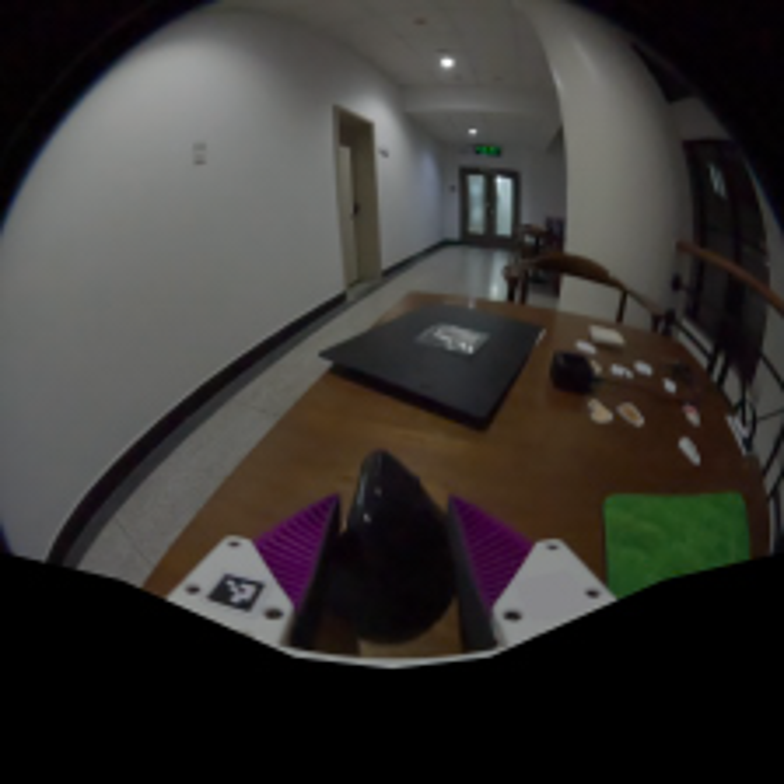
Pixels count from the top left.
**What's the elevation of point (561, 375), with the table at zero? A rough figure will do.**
19 mm

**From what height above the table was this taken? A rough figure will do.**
188 mm

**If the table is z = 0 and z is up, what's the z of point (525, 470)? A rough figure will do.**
0 mm

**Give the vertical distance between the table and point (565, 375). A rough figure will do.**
20 mm

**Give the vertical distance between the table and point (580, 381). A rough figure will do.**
16 mm

